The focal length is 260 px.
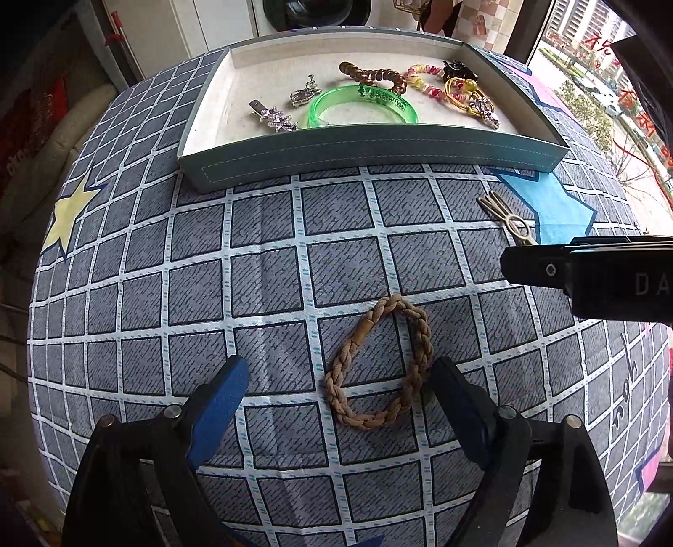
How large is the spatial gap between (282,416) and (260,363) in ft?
0.091

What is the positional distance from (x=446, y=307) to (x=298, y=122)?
0.162 m

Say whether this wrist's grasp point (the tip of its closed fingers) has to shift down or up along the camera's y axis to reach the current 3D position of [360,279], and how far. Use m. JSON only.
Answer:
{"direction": "up", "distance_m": 0.039}

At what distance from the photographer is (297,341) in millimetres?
122

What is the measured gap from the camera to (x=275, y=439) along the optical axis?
107 mm

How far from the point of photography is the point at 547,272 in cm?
8.3

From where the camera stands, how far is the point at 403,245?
13.6 centimetres

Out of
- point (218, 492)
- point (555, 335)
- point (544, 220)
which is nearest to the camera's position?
point (218, 492)

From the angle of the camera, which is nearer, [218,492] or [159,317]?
[218,492]

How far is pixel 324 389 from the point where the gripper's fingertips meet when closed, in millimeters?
21

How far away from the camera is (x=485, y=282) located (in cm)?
13.0

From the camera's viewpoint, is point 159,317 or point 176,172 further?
point 176,172

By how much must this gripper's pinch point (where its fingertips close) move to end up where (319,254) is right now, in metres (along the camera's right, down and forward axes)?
(-0.010, -0.052, 0.004)

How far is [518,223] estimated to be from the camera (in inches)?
5.62

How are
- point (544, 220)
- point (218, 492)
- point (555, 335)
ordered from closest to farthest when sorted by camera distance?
point (218, 492) → point (555, 335) → point (544, 220)

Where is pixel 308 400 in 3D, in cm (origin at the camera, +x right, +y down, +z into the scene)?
(-1.4, 5.3, 11.3)

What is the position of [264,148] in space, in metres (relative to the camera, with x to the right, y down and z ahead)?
(-0.041, -0.076, 0.123)

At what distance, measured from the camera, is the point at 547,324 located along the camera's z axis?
0.122 metres

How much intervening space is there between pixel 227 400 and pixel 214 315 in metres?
0.053

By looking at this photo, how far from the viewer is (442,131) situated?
12.4 cm

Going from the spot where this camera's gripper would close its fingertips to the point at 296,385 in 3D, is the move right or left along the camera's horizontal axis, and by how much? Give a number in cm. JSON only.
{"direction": "left", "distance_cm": 2.0}

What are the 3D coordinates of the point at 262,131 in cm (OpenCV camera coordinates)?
(-5.7, -11.5, 16.2)

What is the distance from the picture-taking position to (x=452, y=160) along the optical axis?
0.498 feet

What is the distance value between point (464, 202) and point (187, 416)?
7.07 inches

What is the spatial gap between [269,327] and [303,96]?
0.177 meters

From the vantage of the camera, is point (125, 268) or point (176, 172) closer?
point (125, 268)

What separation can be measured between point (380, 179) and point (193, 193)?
12.5 centimetres
